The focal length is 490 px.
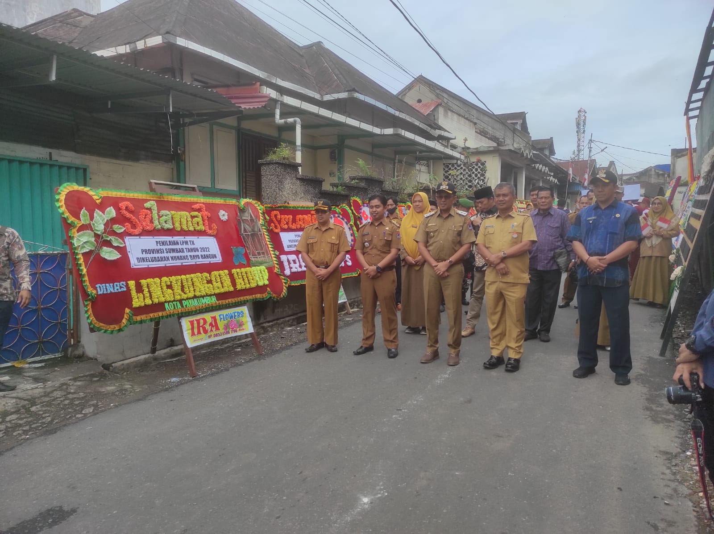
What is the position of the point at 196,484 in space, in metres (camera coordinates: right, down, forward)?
(-0.97, 1.31, 2.98)

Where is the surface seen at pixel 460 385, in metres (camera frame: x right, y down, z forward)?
(0.95, 1.09, 4.55)

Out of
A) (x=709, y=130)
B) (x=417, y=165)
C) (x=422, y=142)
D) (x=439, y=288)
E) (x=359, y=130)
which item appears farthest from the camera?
(x=417, y=165)

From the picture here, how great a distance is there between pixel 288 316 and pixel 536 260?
12.4 ft

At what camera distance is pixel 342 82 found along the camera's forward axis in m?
14.6

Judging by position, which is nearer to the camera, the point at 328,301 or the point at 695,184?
the point at 328,301

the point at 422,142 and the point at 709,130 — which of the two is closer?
the point at 709,130

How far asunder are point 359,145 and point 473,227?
9141 mm

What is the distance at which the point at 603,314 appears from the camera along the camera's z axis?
5480mm

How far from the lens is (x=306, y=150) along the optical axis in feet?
47.4

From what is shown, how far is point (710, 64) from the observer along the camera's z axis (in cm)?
965

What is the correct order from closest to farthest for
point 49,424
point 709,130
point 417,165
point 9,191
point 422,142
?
point 49,424
point 9,191
point 709,130
point 422,142
point 417,165

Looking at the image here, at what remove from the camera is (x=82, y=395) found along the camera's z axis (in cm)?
459

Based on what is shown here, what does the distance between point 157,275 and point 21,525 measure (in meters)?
2.92

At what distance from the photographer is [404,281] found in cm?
666

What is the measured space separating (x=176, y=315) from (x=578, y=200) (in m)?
8.46

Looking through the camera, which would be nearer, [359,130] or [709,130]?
[709,130]

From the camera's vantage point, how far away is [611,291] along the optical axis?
4496 mm

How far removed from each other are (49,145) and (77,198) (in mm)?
4347

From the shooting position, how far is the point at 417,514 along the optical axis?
2.62m

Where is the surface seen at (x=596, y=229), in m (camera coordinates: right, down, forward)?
(2.24, -0.35, 4.62)

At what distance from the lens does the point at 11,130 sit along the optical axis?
24.9 ft

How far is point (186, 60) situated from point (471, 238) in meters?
7.71
